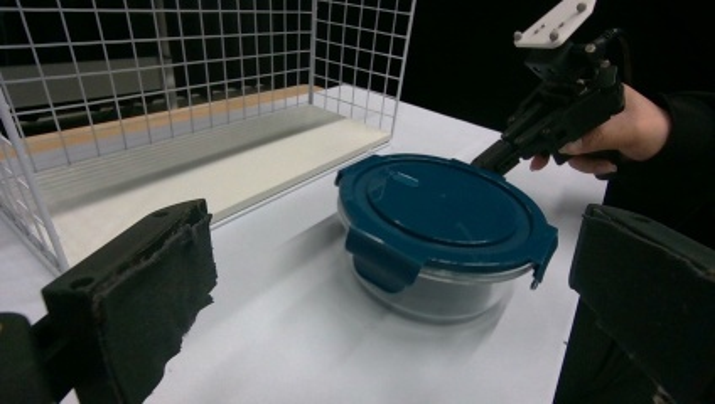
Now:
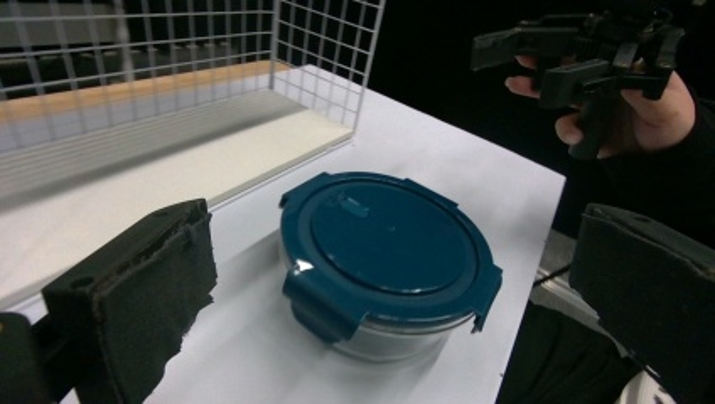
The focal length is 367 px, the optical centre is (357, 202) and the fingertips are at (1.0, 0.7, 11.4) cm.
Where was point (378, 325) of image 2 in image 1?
[438, 272]
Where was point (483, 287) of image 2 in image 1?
[539, 241]
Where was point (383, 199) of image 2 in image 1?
[432, 173]
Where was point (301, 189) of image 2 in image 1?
[354, 167]
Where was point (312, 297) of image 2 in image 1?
[374, 247]
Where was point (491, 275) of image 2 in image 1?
[546, 232]
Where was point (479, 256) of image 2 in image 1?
[532, 217]
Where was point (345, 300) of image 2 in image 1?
[405, 248]
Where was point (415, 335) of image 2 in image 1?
[475, 282]
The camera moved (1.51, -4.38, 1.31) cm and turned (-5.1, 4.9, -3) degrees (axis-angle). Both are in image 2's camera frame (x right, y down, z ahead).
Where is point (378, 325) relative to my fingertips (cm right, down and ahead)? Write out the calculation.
Match in image 1: (438, 272)
Lens distortion: small
With the camera's turn undone = (438, 272) rotated by (5.1, -4.9, 3) degrees = (402, 241)
Parallax in y = 241 - 325 = -84 px
Pixels from centre = 241 - 202 = 39 px
Depth = (focal length · move down - pixels from centre · move ahead) / parallax = (367 · (-4.38) - 39 · 1.31) / (-84) = (-1607.46 - 51.09) / (-84) = -1658.55 / (-84) = 19.7 cm
Right of the camera = (x - centre x) · depth / focal length = (378 - 357) · 19.7 / 367 = 1.1 cm
Down from the camera = (y - centre y) · depth / focal length = (325 - 202) · 19.7 / 367 = 6.6 cm
Offset = (right, down, depth) - fingertips = (1.1, 6.6, 19.7) - (1.0, 0.7, 11.4) = (0.1, 5.9, 8.3) cm
Between the fingers? no
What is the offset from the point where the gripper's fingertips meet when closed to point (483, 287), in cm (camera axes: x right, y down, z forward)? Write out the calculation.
Match in image 1: (539, 241)
Lens distortion: small
With the camera's turn undone = (539, 241) rotated by (5.1, -4.9, 3) degrees = (499, 216)
Parallax in y = 216 - 287 = -71 px
Pixels from centre = 216 - 202 = 14 px
Depth = (focal length · move down - pixels from centre · move ahead) / parallax = (367 · (-4.38) - 14 · 1.31) / (-71) = (-1607.46 - 18.34) / (-71) = -1625.8 / (-71) = 22.9 cm
Right of the camera = (x - centre x) · depth / focal length = (483 - 357) · 22.9 / 367 = 7.9 cm
Down from the camera = (y - centre y) · depth / focal length = (287 - 202) · 22.9 / 367 = 5.3 cm
Offset = (right, down, depth) - fingertips = (7.9, 5.3, 22.9) - (1.0, 0.7, 11.4) = (6.9, 4.6, 11.5) cm
Between the fingers? no
